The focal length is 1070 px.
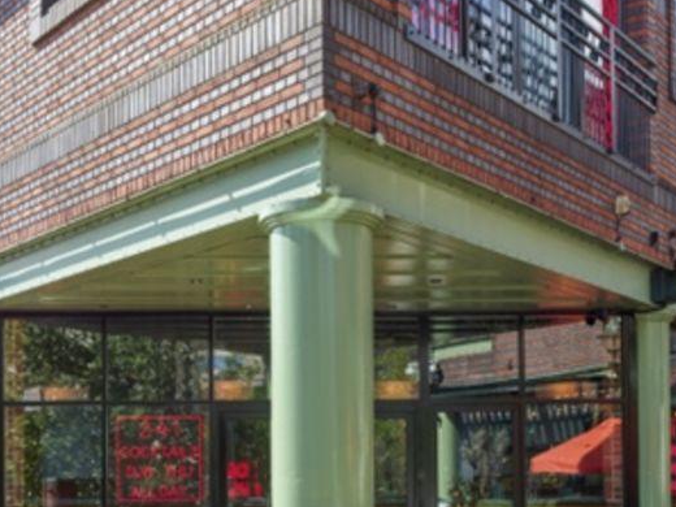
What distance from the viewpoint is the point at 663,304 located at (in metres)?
10.5

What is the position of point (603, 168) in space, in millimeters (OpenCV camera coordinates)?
(2413, -771, 9584)

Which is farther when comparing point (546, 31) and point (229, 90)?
point (546, 31)

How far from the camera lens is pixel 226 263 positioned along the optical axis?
851 centimetres

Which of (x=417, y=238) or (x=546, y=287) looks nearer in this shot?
(x=417, y=238)

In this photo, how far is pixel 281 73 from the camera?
21.8 feet

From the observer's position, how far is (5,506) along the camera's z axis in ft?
35.0

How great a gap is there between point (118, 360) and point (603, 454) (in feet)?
16.5

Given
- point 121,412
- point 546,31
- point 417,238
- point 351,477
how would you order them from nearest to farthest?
point 351,477, point 417,238, point 546,31, point 121,412

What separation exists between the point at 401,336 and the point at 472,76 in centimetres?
392

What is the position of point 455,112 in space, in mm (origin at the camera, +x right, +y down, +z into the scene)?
(840, -1002, 7579)

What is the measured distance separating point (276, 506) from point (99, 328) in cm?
518

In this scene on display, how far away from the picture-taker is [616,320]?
1081cm

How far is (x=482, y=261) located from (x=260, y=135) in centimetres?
240

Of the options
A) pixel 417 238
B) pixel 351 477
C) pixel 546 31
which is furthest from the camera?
pixel 546 31

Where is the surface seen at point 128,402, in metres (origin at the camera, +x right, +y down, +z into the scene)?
(-2.12, 1.51, 10.93)

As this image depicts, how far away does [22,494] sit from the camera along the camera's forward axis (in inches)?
425

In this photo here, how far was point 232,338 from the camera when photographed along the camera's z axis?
36.5 ft

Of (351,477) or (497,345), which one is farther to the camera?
(497,345)

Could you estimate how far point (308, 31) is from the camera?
6461 millimetres

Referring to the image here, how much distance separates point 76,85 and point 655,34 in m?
5.93

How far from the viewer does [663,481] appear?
10278 millimetres

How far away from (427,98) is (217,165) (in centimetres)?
149
